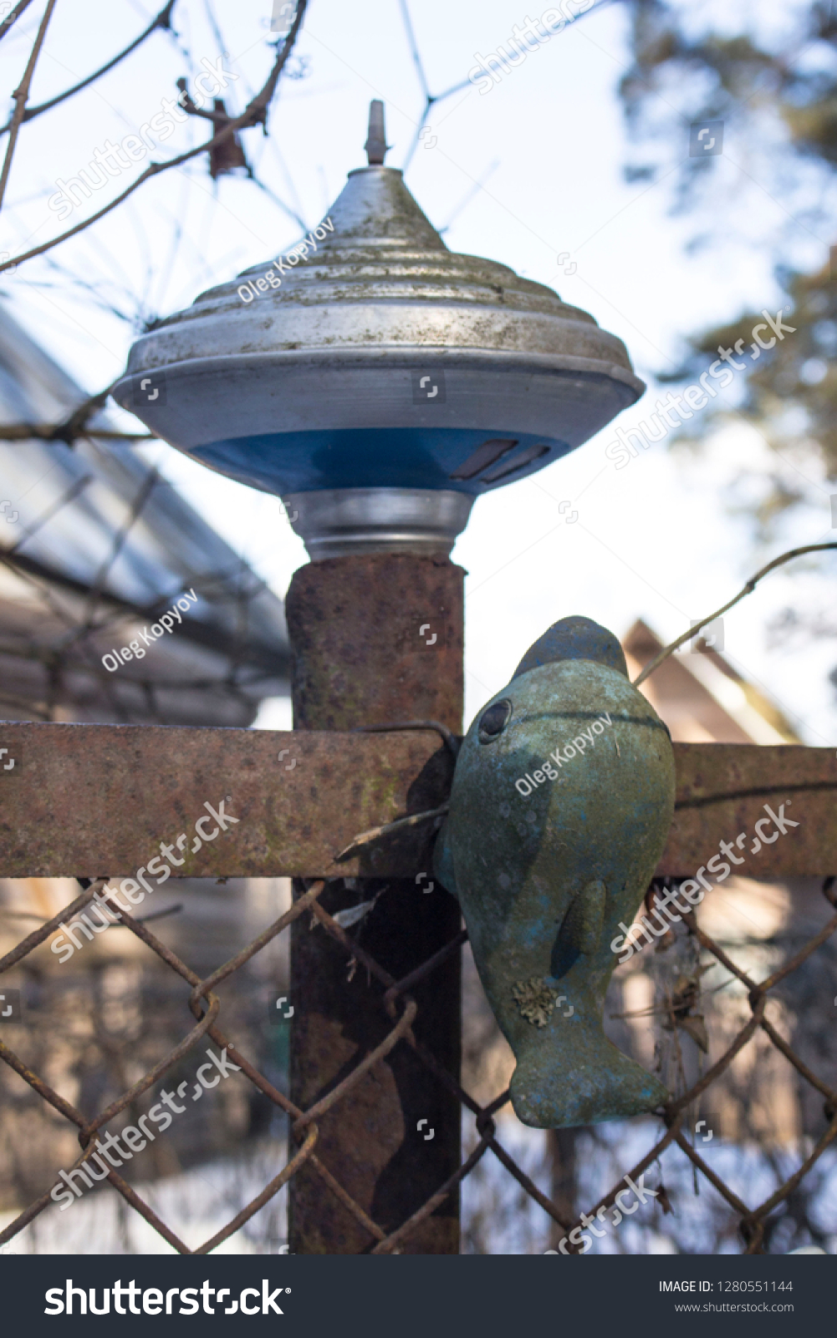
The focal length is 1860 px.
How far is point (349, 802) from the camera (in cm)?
67.0
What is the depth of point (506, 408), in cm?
69.5
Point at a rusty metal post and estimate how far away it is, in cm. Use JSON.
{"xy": [339, 1013], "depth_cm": 70.0}
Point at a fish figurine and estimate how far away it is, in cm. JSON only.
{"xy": [559, 866], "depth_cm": 62.2}
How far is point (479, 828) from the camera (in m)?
0.631
